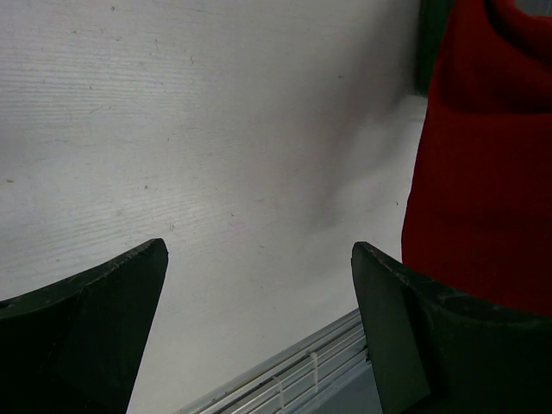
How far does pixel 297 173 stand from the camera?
39.7cm

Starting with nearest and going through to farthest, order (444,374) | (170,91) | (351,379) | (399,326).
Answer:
1. (444,374)
2. (399,326)
3. (170,91)
4. (351,379)

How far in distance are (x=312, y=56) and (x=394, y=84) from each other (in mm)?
165

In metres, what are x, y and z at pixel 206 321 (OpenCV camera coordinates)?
(-0.067, 0.118, 0.358)

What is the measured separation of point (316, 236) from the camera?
1.438ft

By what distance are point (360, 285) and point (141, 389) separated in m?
0.288

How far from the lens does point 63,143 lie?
24.8 cm

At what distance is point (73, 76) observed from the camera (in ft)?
0.799

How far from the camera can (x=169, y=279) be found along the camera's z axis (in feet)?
1.056

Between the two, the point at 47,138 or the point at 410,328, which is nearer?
the point at 410,328

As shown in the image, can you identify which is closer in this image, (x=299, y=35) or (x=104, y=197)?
(x=104, y=197)

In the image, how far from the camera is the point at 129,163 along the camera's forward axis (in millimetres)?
279

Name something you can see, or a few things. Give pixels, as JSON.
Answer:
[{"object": "red t-shirt", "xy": [483, 173]}]

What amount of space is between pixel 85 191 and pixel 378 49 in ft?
1.287

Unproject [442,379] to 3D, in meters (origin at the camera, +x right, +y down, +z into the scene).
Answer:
(0.037, 0.036, 0.072)

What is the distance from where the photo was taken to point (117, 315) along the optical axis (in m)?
0.106

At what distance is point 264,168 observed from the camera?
36.6 cm
